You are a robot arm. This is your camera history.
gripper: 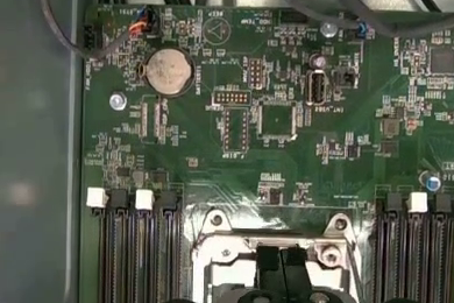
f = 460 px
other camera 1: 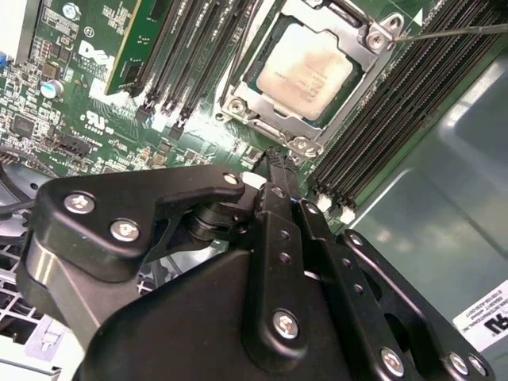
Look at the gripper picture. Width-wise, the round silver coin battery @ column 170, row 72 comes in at 2.2 cm.
